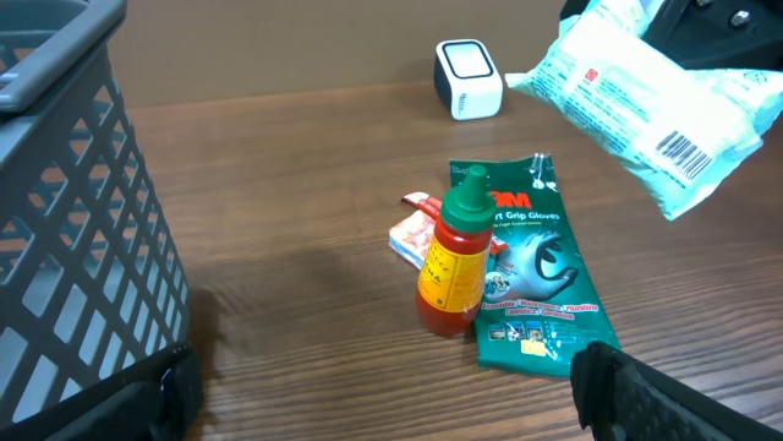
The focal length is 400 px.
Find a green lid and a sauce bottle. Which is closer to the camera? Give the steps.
Green lid: at (469, 202), depth ≈ 28.8 cm
Sauce bottle: at (453, 273), depth ≈ 32.0 cm
Compare the depths: 28.8 < 32.0
Closer: green lid
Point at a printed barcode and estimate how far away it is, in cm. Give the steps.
Pixel: (689, 159)
Edge pixels: (665, 138), (702, 170)
Apparent size = sqrt((702 - 665)^2 + (170 - 138)^2) = 49 px
Physical size ≈ 2.3 cm
Distance = focal length * physical size / apparent size = 400 * 2.3 / 49 = 18.8 cm
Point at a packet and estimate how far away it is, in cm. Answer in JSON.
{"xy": [542, 317], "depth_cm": 38.0}
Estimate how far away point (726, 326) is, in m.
0.398
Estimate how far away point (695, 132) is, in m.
0.187
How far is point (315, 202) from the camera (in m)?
0.514
